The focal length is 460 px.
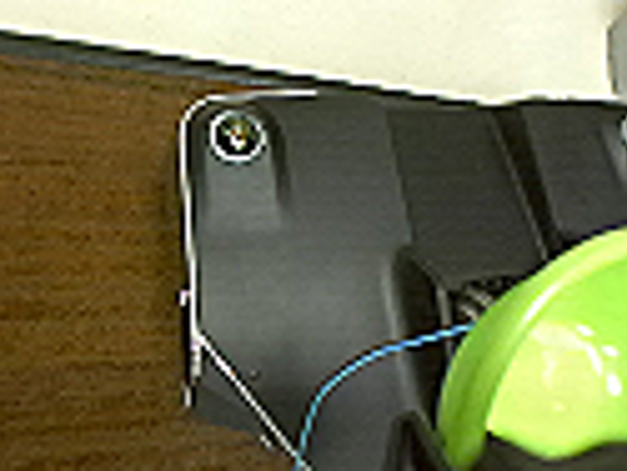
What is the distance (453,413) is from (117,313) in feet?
2.049

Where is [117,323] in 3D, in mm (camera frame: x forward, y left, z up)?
(667, 274, -124)

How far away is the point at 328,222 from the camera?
468 mm

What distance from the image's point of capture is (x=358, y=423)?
41.2 centimetres

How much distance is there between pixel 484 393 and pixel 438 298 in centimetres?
29.3

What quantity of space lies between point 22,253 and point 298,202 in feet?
1.414

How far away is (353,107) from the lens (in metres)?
0.515

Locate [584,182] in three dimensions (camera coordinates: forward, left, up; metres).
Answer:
(0.562, -0.351, 0.068)

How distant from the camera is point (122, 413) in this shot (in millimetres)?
649

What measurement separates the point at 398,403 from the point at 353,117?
30.6 cm

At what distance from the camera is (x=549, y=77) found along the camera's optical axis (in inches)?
36.96

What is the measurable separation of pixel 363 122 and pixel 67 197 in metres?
0.446

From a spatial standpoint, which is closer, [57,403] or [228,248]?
[228,248]

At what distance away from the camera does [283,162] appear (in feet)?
1.568

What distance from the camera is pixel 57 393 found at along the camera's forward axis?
64.1 centimetres

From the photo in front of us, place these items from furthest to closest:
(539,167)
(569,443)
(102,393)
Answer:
(102,393) > (539,167) > (569,443)

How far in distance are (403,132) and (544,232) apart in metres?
0.217

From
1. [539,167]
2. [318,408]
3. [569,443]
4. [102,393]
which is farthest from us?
[102,393]

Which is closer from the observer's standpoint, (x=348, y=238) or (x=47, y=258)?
(x=348, y=238)

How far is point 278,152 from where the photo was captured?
48.0 centimetres

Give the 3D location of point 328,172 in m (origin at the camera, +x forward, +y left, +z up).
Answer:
(0.485, -0.017, 0.067)

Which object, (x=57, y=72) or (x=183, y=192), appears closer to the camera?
(x=183, y=192)

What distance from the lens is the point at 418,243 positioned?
51.9 centimetres
